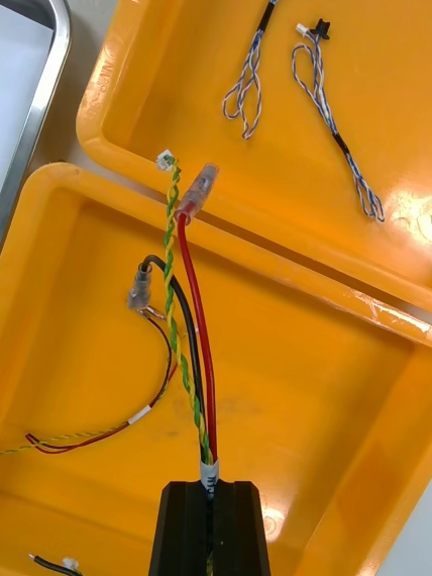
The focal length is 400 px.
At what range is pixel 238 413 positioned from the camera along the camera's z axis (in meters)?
0.346

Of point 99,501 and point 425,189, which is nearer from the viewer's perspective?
point 425,189

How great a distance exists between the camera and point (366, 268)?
26.5cm

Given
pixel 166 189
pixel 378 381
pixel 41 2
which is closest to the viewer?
pixel 166 189

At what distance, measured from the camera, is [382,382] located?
1.148 feet

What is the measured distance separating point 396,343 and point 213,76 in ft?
0.863

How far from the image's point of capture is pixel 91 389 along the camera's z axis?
33.4cm

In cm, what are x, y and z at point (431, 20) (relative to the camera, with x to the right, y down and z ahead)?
(16.1, -20.0, 30.3)

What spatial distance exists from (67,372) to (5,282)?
0.355 feet

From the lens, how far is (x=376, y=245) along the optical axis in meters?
0.328

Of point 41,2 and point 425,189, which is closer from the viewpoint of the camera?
point 41,2

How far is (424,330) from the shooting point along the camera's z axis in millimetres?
275

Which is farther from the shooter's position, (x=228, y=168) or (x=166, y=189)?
(x=228, y=168)

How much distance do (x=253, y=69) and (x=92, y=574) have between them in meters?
0.421

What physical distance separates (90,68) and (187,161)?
9.7 cm

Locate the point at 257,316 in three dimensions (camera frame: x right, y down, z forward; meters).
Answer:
(0.035, 0.024, 0.332)

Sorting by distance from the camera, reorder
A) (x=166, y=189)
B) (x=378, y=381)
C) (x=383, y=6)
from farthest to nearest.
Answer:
(x=378, y=381) → (x=383, y=6) → (x=166, y=189)

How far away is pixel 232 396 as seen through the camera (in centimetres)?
34.3

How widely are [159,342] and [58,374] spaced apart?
0.090 metres

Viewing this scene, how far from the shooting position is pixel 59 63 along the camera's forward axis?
0.273 meters

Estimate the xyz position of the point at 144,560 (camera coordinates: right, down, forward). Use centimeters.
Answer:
(-6.4, 24.5, 34.7)

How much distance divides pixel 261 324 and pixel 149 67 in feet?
0.699

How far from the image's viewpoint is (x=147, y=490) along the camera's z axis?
0.353 m
